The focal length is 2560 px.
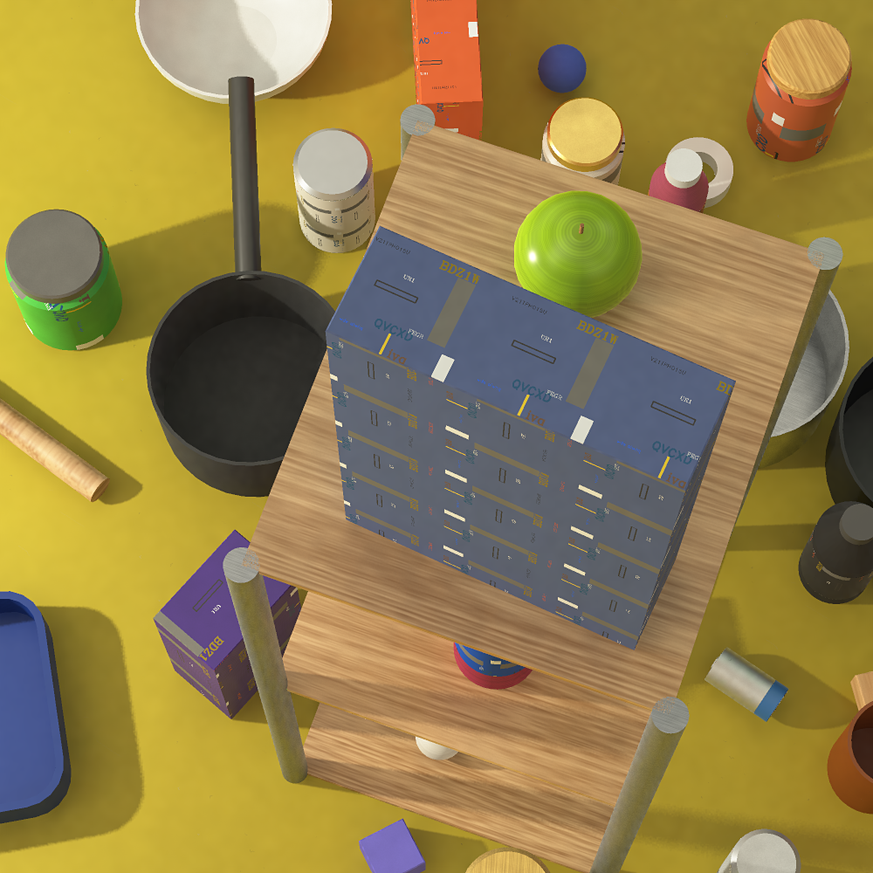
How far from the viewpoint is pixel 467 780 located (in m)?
2.081

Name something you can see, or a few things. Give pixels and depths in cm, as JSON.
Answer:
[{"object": "box", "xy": [216, 630], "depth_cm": 194.4}, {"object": "can", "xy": [334, 189], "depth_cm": 211.9}]

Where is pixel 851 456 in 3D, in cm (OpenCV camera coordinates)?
(35.2, 1.7, 217.1)

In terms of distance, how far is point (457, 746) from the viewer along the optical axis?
5.824ft

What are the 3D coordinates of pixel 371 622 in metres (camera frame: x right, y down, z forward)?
(-0.046, 0.130, 1.803)

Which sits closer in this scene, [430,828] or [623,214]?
[623,214]

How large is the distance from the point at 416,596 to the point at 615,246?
9.19 inches

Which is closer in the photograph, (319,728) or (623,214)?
(623,214)

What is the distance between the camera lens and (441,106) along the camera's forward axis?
207.4 cm

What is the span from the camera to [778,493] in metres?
2.165

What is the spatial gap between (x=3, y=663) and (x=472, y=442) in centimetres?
95.2

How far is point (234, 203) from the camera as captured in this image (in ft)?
7.014

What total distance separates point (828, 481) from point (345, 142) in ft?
1.626

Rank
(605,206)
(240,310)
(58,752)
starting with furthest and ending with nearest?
(240,310), (58,752), (605,206)

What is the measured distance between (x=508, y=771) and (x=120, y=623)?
0.344 meters

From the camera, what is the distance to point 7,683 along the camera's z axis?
210.9 centimetres

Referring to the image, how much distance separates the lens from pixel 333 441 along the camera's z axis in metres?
1.518

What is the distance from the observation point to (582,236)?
1484mm
